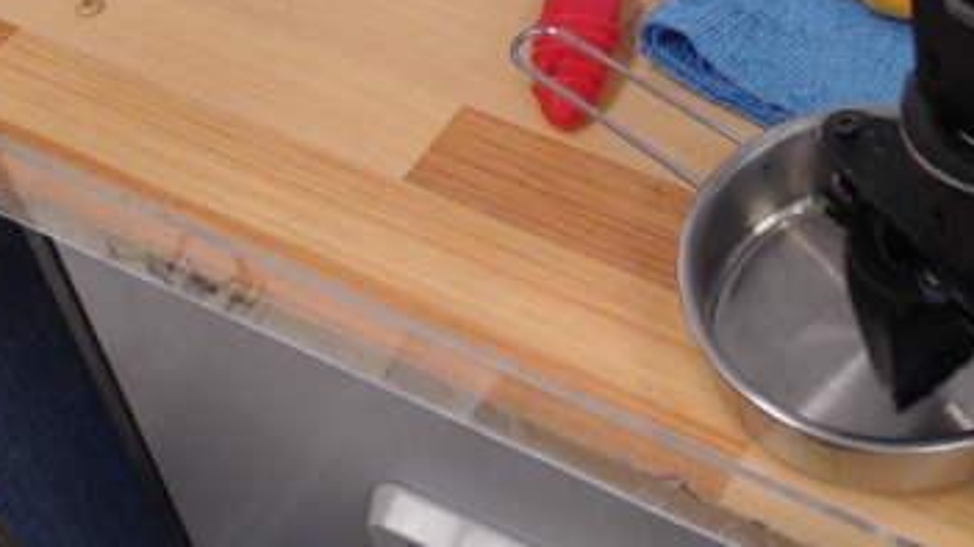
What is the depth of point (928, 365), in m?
0.38
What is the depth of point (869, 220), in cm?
35.5
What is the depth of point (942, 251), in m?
0.32
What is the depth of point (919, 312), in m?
0.36
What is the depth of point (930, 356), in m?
0.38
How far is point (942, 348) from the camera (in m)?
0.38
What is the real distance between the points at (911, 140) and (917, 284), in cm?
7.1
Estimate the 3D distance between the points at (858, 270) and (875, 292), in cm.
0.6
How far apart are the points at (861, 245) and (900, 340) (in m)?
0.03
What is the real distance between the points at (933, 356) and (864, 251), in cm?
4.3
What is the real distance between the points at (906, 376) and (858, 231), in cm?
4.2
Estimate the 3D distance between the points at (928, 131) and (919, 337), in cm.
9.0
